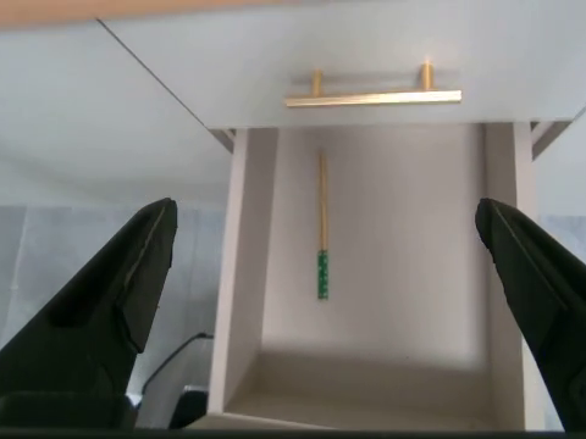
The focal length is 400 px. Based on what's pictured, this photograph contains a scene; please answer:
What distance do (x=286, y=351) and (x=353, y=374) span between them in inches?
4.05

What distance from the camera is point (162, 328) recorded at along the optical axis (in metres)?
1.052

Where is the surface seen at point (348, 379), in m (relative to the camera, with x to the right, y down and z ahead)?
(0.080, 0.230, 0.567)

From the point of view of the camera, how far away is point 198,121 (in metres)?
0.418

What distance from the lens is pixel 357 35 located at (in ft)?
0.879

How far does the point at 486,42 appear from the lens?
10.49 inches

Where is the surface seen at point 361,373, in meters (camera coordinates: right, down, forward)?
(0.098, 0.221, 0.564)

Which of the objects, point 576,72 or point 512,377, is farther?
point 512,377

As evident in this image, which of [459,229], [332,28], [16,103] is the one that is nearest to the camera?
[332,28]

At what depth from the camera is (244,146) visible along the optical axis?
506 mm

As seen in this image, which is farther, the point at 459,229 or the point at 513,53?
the point at 459,229

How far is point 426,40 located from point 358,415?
1.493 ft

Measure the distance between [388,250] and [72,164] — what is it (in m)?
0.492

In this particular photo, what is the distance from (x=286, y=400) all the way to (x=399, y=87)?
1.427ft

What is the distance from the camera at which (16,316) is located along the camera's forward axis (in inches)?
45.98

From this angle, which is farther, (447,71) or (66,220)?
(66,220)

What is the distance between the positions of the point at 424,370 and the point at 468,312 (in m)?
0.102

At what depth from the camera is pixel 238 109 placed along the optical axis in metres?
0.384

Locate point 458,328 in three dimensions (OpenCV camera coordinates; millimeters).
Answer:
(232, 154, 552)

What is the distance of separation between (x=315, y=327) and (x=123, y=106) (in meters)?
0.391

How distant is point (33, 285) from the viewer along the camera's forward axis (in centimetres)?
117.9

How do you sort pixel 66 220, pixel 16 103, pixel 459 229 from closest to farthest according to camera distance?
pixel 16 103
pixel 459 229
pixel 66 220

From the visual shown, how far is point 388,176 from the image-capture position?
0.597 meters
